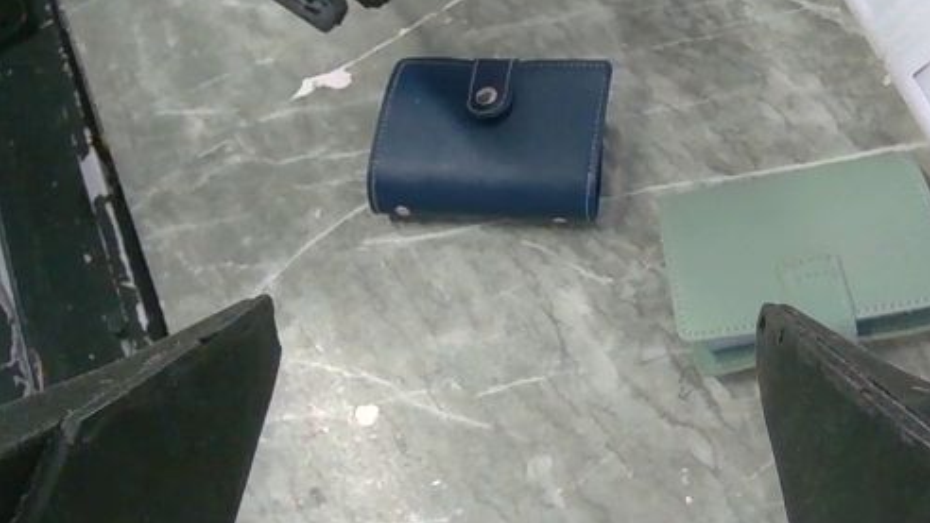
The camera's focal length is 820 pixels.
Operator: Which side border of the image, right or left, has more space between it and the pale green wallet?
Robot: left
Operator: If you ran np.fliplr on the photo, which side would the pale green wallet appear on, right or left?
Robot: left
